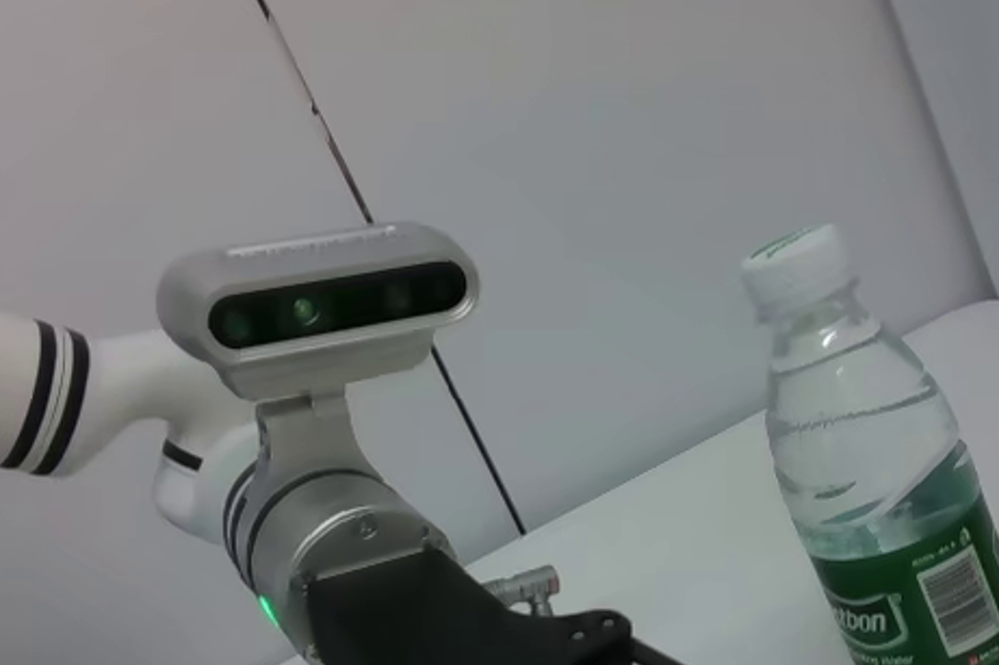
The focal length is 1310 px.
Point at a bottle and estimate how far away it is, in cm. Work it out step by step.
Pixel: (874, 464)
Edges: (797, 531), (972, 461)
Size in the image = √((972 - 797)² + (531 - 461)²) = 188 px
Actual size ≈ 5.9 cm
Distance from the camera = focal length × actual size / size in the image = 1310 × 5.9 / 188 = 41.1 cm
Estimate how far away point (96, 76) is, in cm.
73.8
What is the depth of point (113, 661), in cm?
79.7
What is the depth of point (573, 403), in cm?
86.4
